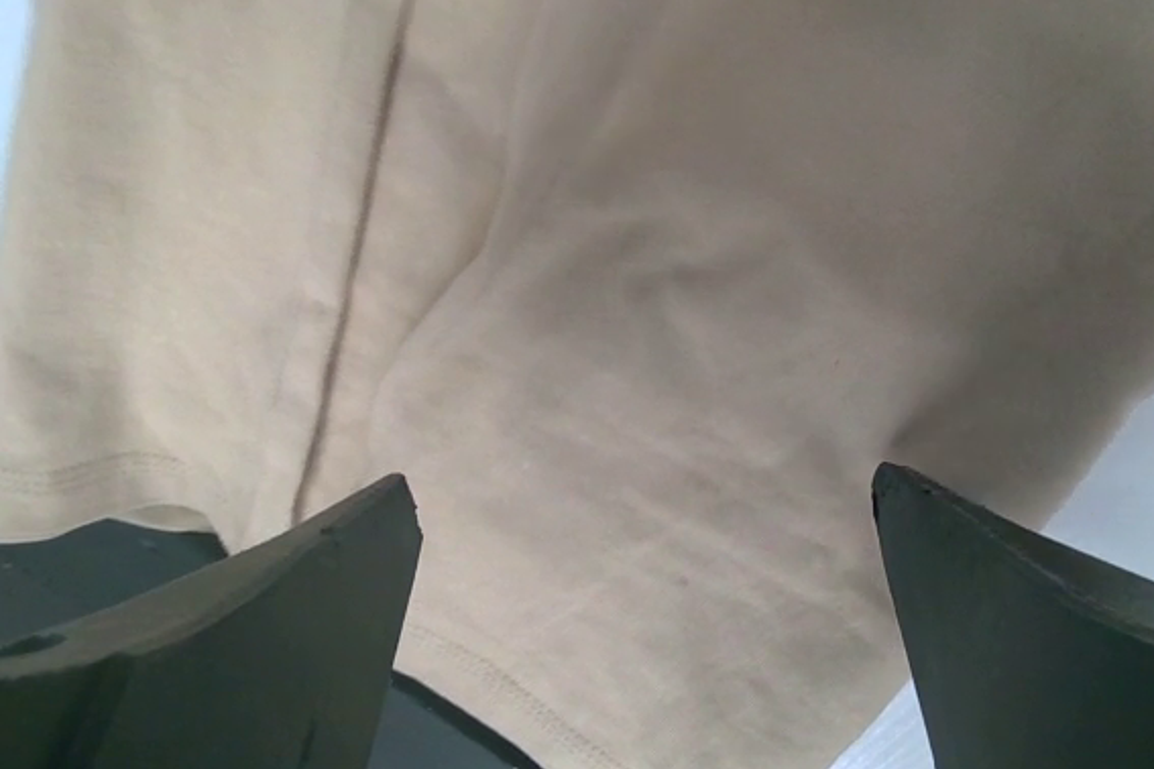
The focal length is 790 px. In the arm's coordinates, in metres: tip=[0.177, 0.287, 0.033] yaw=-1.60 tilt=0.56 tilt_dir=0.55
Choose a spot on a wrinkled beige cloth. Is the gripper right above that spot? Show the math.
Wrinkled beige cloth: at (621, 218)
Where the gripper would land: (680, 440)
Gap right in the image ≈ -0.011 m
Gap up in the image ≈ 0.047 m
Image right, in the arm's axes = (cos(yaw), sin(yaw)) = (cos(-1.60), sin(-1.60)) = (-0.029, -1.000)
Image up, in the arm's axes = (-sin(yaw), cos(yaw)) = (1.000, -0.029)
Move = gap right * image right + gap up * image up = -0.011 * (-0.029, -1.000) + 0.047 * (1.000, -0.029) = (0.047, 0.010) m
Target = tip + move = (0.177, 0.287) + (0.047, 0.010) = (0.224, 0.297) m
Distance to move = sqrt(0.047^2 + 0.010^2) = 0.048 m
Lined up (within 0.02 m)? 0.048 >= 0.02, so no
